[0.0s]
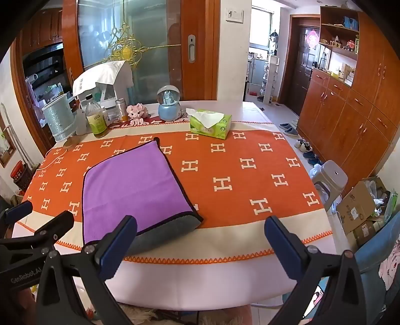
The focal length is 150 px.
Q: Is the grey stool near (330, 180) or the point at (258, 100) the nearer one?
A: the grey stool near (330, 180)
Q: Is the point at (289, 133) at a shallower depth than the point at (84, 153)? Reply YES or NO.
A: NO
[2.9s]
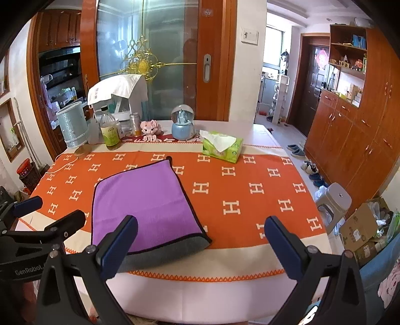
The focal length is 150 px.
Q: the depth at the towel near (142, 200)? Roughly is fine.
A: 40 centimeters
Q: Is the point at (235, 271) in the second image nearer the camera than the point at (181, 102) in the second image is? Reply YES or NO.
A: YES
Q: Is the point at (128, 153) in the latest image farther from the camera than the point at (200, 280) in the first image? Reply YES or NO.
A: YES
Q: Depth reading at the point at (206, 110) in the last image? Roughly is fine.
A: 83 centimeters
